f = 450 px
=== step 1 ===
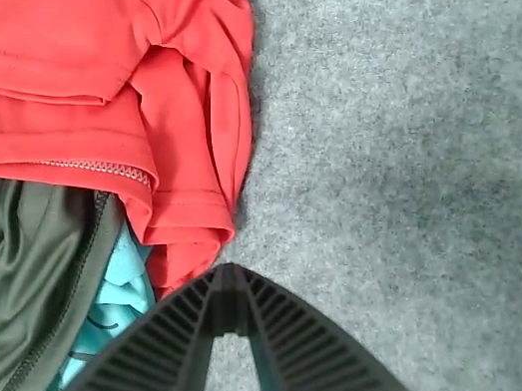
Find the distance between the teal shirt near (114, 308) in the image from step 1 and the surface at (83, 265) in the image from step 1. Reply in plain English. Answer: The distance separating the teal shirt near (114, 308) in the image from step 1 and the surface at (83, 265) in the image from step 1 is roughly 3.0cm.
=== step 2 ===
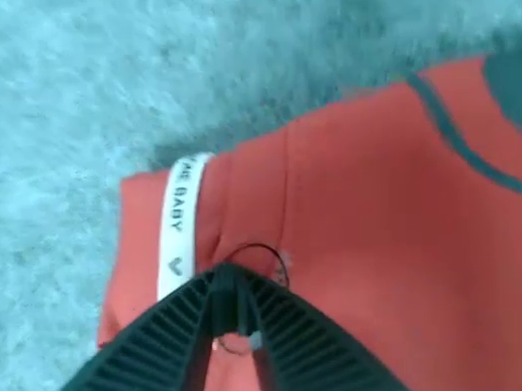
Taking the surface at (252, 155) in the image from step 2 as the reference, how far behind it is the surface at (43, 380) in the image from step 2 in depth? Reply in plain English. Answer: The distance from the camera to the surface at (43, 380) in the image from step 2 minus the distance to the surface at (252, 155) in the image from step 2 comes out to 2.2cm.
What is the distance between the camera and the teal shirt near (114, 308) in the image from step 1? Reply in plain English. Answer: Looking through the camera, the teal shirt near (114, 308) in the image from step 1 is about 22.3cm away.
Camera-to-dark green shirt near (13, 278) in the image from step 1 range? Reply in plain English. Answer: Relative to the camera, the dark green shirt near (13, 278) in the image from step 1 sits at a depth of 20.9cm.
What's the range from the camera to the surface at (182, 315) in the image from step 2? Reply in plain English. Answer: The surface at (182, 315) in the image from step 2 is at a depth of 10.4cm.
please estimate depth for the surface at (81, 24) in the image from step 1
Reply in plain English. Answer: The z-distance from the camera to the surface at (81, 24) in the image from step 1 is 21.6cm.
